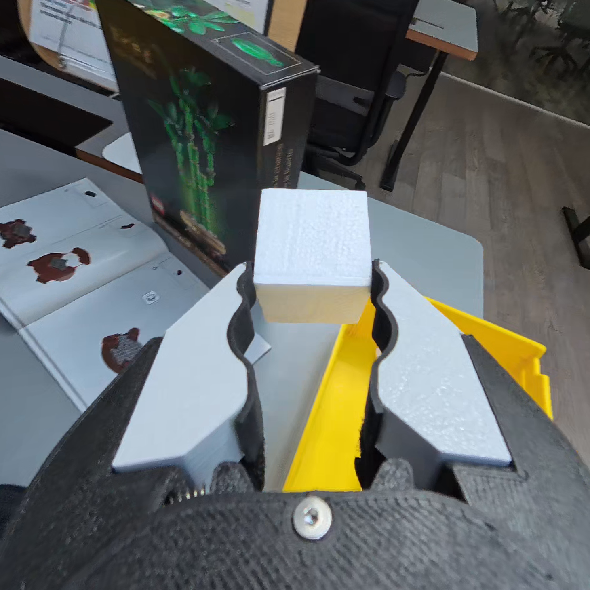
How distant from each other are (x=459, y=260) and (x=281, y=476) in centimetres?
43.0

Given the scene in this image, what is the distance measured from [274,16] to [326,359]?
14.87 inches

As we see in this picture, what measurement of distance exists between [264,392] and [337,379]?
86 millimetres

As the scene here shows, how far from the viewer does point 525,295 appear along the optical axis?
1574 mm

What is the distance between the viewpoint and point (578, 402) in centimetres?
126.6

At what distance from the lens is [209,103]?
0.829 ft

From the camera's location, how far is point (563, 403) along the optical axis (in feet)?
4.11

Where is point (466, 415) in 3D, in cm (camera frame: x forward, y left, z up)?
(6.7, -3.7, -2.6)

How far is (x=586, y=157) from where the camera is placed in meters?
2.70

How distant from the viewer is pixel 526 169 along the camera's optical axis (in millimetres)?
2360

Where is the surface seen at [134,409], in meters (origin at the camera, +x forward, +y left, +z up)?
(0.075, 0.034, -0.025)

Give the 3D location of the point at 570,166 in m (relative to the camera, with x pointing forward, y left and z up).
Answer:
(2.527, -2.307, 1.064)

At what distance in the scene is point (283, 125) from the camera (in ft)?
0.81

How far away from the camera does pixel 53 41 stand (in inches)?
16.22

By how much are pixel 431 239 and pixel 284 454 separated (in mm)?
420

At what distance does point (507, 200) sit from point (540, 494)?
99.59 inches

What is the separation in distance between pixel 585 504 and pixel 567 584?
0.01 meters

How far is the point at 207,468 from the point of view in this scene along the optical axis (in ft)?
0.22
